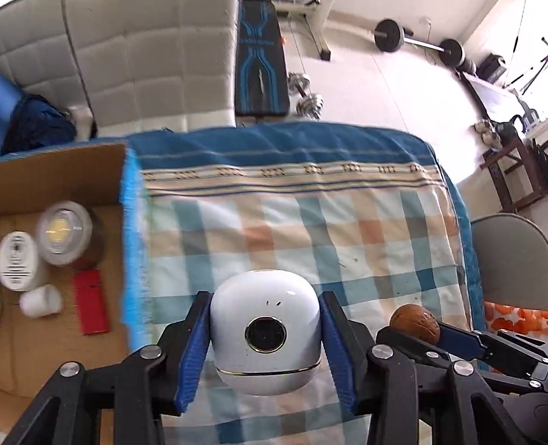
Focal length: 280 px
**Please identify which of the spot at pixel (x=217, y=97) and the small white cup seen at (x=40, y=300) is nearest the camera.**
the small white cup seen at (x=40, y=300)

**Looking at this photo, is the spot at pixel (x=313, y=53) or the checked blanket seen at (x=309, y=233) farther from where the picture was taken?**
the spot at pixel (x=313, y=53)

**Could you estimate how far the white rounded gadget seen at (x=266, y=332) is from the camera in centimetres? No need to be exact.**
11 cm

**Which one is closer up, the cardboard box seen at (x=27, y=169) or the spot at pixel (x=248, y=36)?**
the cardboard box seen at (x=27, y=169)

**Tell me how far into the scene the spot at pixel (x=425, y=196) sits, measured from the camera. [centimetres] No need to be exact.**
36 cm

